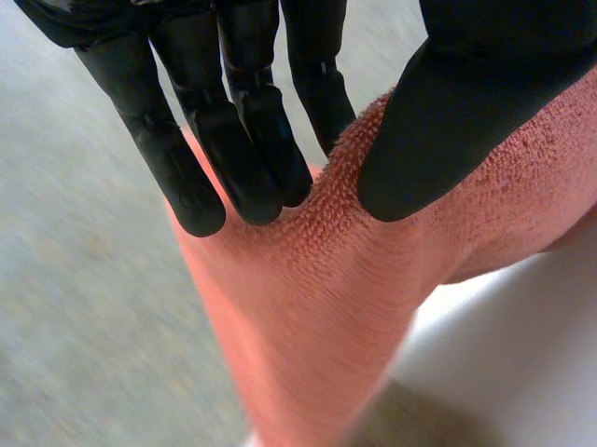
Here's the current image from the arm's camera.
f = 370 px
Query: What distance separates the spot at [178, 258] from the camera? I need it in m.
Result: 0.612 meters
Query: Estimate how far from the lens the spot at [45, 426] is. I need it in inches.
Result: 21.1 inches
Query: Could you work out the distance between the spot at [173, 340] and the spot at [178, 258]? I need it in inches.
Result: 5.2 inches
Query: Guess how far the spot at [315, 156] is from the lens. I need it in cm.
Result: 69.5 centimeters
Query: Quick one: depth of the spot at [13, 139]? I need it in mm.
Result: 583 millimeters
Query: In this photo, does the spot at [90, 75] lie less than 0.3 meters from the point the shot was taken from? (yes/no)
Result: no
